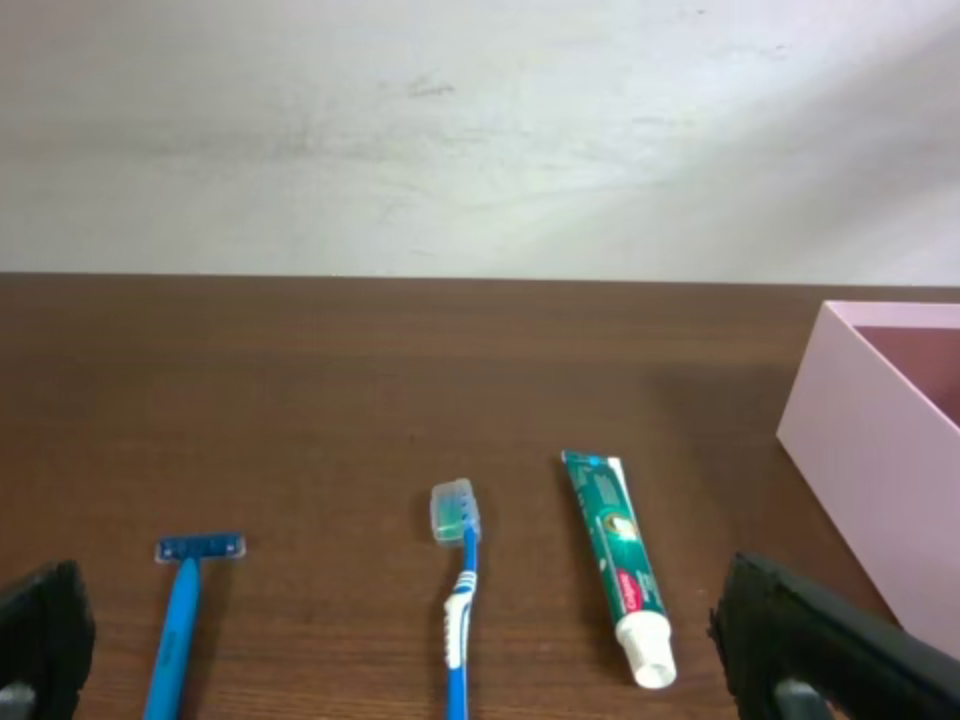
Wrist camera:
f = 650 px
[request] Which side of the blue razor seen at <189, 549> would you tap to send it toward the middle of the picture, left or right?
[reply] left
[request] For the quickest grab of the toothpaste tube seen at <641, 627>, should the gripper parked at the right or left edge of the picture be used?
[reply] right
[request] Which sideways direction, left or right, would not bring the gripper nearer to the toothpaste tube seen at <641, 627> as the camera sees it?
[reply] left
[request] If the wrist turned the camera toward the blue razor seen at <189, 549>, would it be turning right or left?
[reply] left
